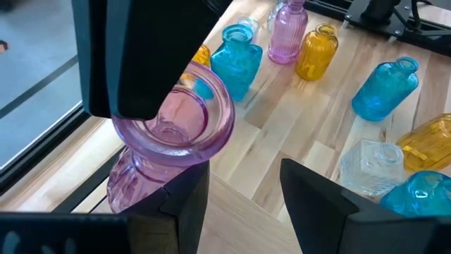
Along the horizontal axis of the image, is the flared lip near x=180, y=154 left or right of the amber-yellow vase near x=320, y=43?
left
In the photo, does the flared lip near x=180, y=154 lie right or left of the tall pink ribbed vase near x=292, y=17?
left
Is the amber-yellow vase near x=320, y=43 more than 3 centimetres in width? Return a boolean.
true
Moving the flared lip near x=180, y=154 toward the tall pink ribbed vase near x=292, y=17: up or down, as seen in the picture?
up
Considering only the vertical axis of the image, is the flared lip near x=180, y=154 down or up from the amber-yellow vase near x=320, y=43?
down
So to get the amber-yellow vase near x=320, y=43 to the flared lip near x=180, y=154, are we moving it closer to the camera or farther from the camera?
closer
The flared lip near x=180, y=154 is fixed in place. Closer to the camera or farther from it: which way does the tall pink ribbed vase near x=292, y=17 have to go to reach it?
closer
